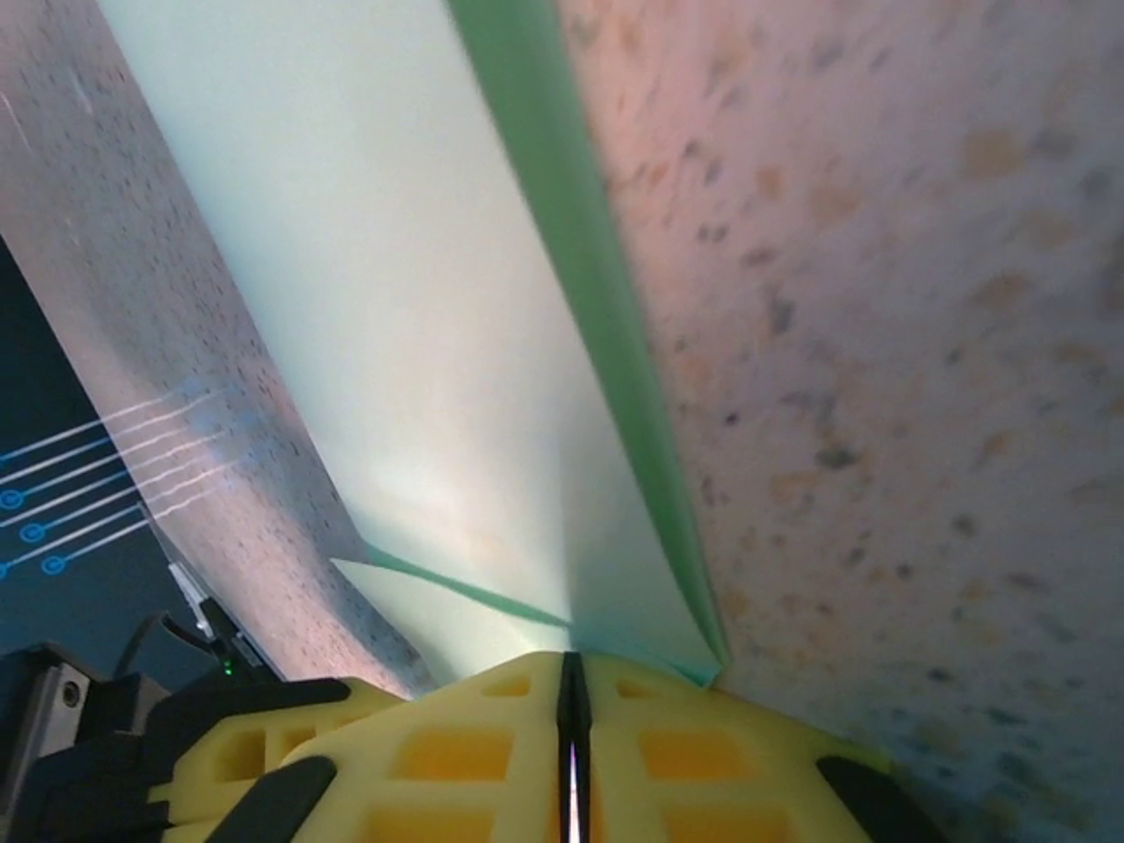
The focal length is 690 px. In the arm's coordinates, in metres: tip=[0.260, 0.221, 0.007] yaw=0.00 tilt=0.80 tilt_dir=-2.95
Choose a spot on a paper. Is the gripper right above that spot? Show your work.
Paper: at (389, 352)
Where the gripper would land: (598, 663)
Offset right in the image ~ -0.042 m
Offset up in the image ~ 0.034 m
Image right, in the arm's axes = (cos(yaw), sin(yaw)) = (cos(0.00), sin(0.00)) = (1.000, 0.000)
Image up, in the arm's axes = (-sin(yaw), cos(yaw)) = (0.000, 1.000)
Move = offset right * image right + offset up * image up = -0.042 * (1.000, 0.000) + 0.034 * (0.000, 1.000) = (-0.042, 0.034) m
Goal = tip + move = (0.260, 0.221) + (-0.042, 0.034) = (0.218, 0.255) m
Distance to move = sqrt((-0.042)**2 + 0.034**2) = 0.054 m
Lined up (within 0.02 m)? 0.054 >= 0.02, so no
